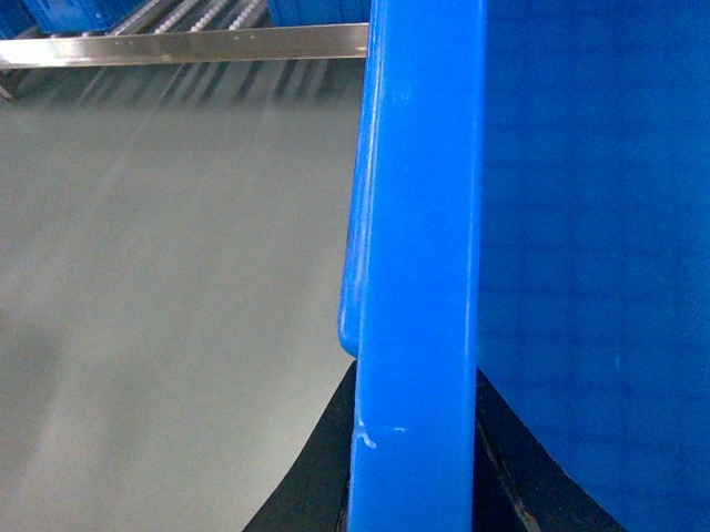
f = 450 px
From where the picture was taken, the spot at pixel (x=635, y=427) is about 19.2 cm away.
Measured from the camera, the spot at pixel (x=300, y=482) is 6.6 cm away.
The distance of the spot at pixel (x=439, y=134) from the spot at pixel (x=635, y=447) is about 18.8 cm.
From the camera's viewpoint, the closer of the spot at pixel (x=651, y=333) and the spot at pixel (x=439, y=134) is the spot at pixel (x=439, y=134).
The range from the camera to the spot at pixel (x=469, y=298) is 6.4 cm.
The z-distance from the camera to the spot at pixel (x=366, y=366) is 6.3 cm.
